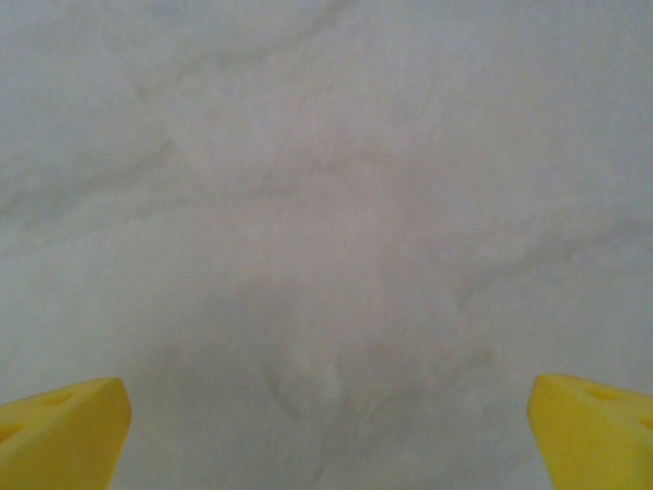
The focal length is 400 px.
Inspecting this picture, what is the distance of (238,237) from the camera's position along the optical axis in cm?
13.9

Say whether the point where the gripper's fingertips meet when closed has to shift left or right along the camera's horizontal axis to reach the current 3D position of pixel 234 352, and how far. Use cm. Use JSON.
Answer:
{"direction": "left", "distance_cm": 3.0}

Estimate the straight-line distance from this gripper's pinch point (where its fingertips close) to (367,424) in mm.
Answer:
53

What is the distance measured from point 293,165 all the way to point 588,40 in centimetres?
14.9

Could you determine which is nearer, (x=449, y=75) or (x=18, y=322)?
(x=18, y=322)

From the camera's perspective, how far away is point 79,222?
0.131m

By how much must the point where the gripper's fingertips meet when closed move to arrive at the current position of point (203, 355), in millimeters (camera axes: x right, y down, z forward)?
(-40, 1, 38)

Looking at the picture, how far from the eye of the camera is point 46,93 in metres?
0.135

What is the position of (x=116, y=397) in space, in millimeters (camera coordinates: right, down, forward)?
(-46, 34, 89)

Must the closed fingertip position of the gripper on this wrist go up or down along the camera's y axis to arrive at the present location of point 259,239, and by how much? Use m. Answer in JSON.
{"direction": "up", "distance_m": 0.038}

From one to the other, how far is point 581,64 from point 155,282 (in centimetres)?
19.9

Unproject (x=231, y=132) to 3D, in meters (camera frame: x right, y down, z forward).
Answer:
(-0.033, -0.041, 0.144)

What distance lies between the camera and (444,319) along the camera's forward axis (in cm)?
14.7

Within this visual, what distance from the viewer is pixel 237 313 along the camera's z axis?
0.135 m

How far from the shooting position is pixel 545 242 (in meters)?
0.159

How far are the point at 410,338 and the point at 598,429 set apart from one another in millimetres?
75

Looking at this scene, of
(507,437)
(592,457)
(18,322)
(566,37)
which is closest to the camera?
(592,457)

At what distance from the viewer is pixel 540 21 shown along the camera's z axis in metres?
0.177

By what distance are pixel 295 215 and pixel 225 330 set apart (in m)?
0.046

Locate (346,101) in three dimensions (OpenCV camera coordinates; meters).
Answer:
(0.010, -0.056, 0.154)

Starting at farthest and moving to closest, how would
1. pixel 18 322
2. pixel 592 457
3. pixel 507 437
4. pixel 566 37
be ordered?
1. pixel 566 37
2. pixel 507 437
3. pixel 18 322
4. pixel 592 457

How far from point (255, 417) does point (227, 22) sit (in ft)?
0.467

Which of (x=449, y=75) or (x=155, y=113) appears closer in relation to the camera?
(x=155, y=113)

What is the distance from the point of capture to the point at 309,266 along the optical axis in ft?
0.464

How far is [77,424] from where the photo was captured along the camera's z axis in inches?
2.98

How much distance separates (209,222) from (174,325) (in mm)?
36
